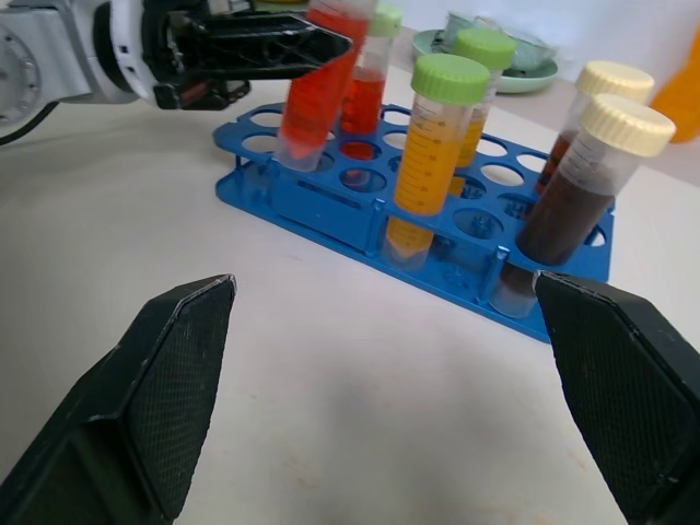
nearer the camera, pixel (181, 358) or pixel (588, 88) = Pixel (181, 358).
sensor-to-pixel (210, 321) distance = 9 cm.
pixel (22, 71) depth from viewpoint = 22 cm.
